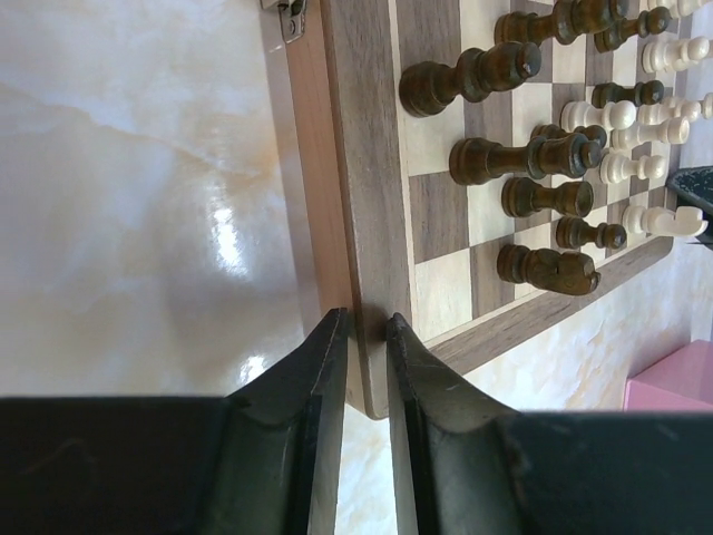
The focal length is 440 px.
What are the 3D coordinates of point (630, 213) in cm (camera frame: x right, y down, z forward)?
(16.4, -3.3, 26.4)

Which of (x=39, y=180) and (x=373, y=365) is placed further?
(x=373, y=365)

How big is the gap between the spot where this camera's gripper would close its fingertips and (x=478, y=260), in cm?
5.5

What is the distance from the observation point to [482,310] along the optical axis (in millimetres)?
180

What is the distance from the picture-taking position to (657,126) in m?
0.232

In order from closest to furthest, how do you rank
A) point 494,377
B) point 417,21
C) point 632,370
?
point 417,21
point 494,377
point 632,370

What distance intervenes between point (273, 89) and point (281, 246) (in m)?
0.052

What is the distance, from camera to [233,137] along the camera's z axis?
136 mm

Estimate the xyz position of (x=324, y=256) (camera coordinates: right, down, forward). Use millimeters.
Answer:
(-13, -4, 147)

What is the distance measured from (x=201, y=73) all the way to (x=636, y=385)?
394 mm

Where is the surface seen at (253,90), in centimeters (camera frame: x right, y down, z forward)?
(-3.5, -5.6, 13.8)

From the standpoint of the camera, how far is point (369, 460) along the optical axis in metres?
0.193

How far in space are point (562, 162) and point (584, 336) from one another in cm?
20.8

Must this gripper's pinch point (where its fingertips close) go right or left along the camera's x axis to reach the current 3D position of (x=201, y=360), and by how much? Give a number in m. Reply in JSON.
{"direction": "left", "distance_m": 0.053}

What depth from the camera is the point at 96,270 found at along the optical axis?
118 millimetres

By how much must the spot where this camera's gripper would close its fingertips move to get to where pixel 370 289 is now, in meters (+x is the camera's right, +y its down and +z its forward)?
(0.002, -0.012, -0.011)

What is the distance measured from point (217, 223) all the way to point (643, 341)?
1.262ft

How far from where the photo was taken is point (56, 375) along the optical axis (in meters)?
0.116

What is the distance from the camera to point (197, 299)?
13.6cm

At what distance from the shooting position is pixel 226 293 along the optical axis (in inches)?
5.59

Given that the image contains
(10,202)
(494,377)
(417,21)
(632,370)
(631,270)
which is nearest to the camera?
(10,202)

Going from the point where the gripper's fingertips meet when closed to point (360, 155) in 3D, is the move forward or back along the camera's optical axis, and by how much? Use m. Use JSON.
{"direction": "back", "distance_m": 0.023}

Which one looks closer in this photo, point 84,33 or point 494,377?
point 84,33

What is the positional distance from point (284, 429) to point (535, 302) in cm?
18.4

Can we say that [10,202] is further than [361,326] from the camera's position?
No

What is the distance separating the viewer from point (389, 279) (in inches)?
5.61

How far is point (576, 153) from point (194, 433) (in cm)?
13.9
